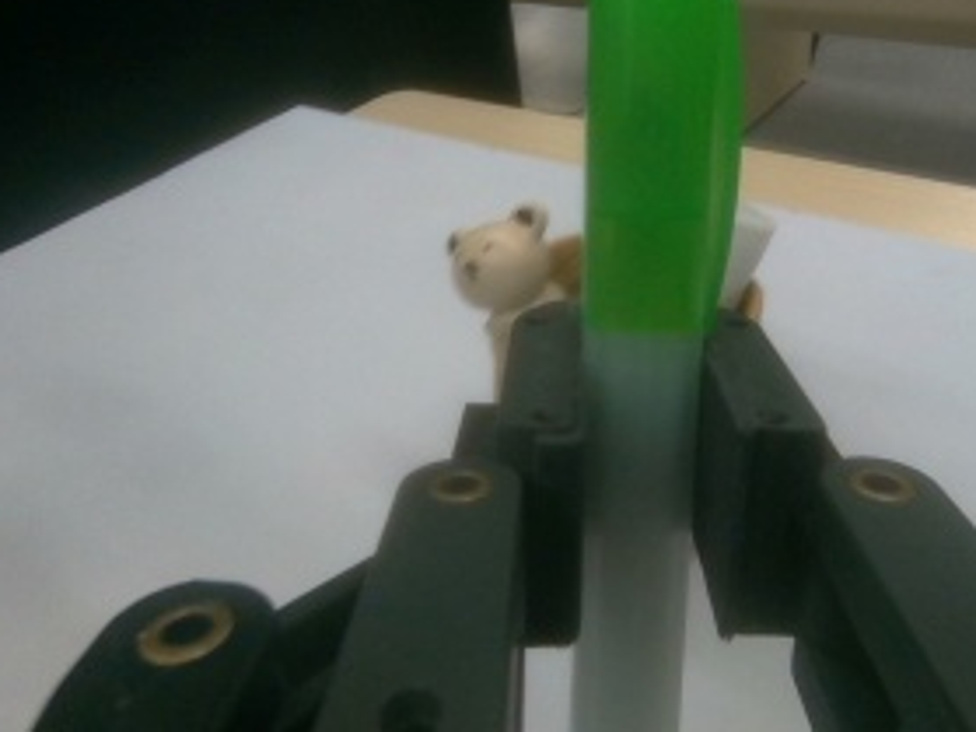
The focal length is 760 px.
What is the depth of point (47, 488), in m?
0.288
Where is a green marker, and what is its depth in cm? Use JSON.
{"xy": [662, 5], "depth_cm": 6.4}
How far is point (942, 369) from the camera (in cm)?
28.9
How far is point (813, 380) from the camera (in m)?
0.291
